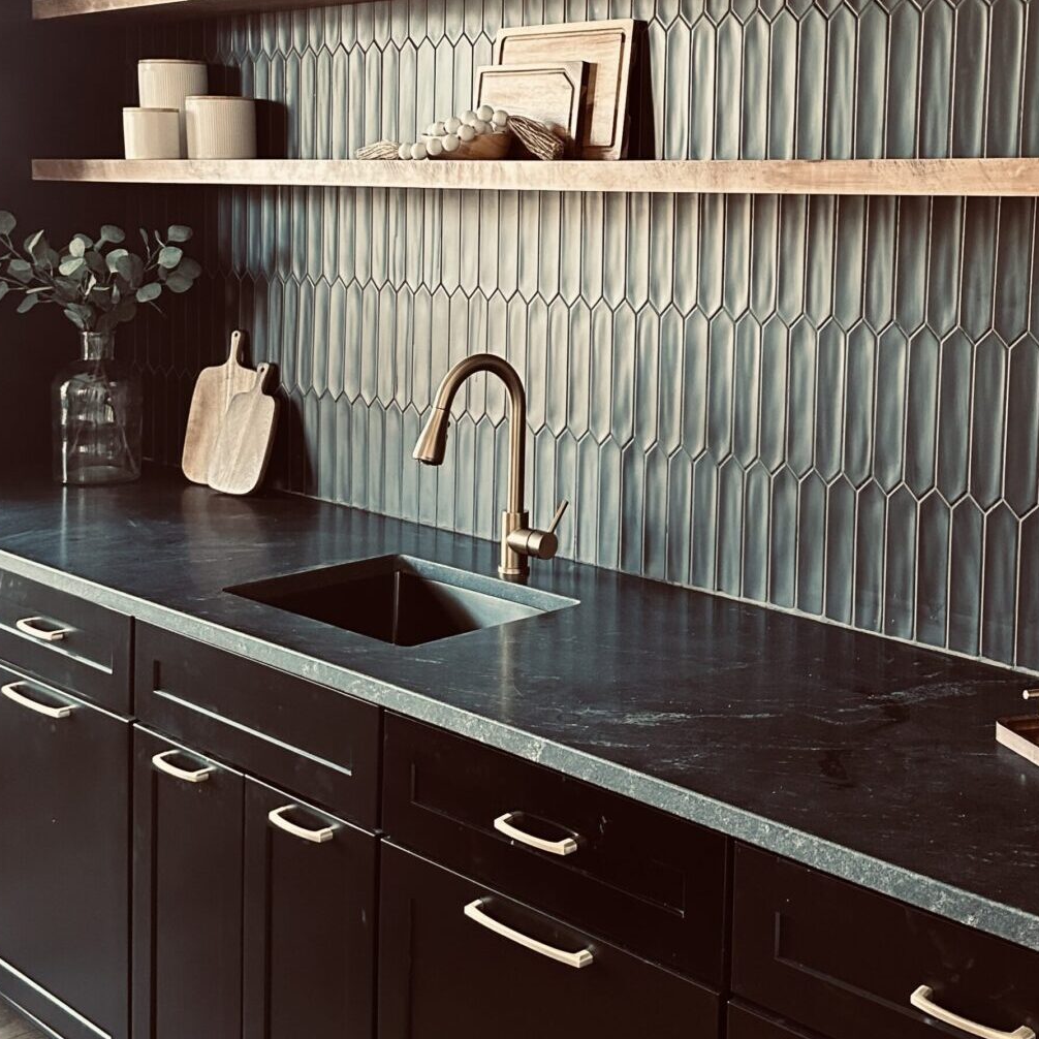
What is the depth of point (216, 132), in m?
3.11
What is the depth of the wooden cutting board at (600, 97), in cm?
253.1
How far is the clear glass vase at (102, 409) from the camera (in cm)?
319.1
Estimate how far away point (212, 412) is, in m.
3.24
